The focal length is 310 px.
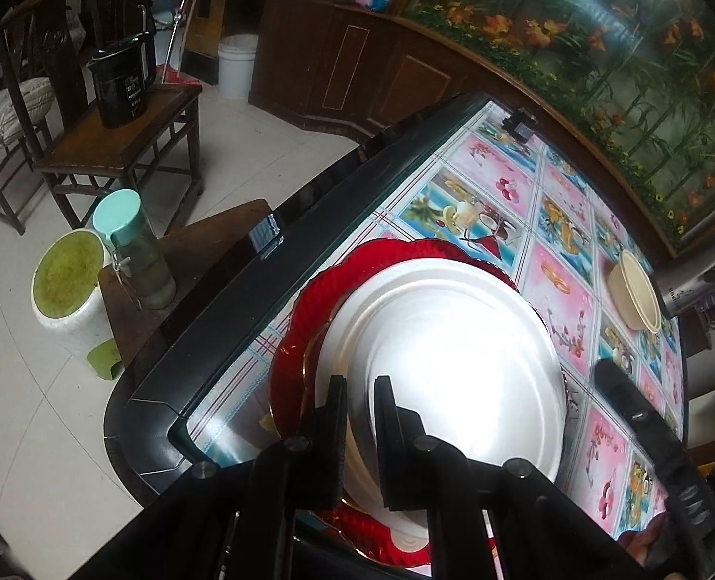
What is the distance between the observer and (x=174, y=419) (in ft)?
0.456

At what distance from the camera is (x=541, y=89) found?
0.905 meters

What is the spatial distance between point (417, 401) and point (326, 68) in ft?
4.902

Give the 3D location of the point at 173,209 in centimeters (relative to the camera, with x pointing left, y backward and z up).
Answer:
(69.9, -98.7, 31.3)

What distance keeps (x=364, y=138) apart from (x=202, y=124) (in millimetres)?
859

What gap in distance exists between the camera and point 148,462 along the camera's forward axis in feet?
0.399

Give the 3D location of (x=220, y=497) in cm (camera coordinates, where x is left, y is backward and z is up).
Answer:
(3.5, -5.8, -5.1)

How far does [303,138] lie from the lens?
1.397m

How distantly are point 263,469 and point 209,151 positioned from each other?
1.483 m

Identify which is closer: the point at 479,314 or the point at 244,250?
the point at 479,314

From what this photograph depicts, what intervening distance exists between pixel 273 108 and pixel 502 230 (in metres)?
1.552

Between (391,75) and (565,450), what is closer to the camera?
(565,450)

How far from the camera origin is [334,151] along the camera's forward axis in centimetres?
141.4

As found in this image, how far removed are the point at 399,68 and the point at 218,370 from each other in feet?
4.743

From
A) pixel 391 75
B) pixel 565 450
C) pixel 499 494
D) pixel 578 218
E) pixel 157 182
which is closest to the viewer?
pixel 499 494

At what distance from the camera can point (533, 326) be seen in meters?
0.157

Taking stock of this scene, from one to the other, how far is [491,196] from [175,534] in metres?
0.397

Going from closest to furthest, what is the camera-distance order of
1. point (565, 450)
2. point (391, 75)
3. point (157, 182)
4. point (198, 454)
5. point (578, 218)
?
1. point (198, 454)
2. point (565, 450)
3. point (578, 218)
4. point (157, 182)
5. point (391, 75)

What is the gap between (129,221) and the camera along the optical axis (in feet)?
0.820

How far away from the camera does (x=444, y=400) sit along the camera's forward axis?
0.143 m

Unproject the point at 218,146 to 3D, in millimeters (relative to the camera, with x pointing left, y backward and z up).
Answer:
(654, -1225, 686)

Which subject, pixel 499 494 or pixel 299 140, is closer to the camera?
pixel 499 494

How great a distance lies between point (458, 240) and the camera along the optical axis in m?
0.280
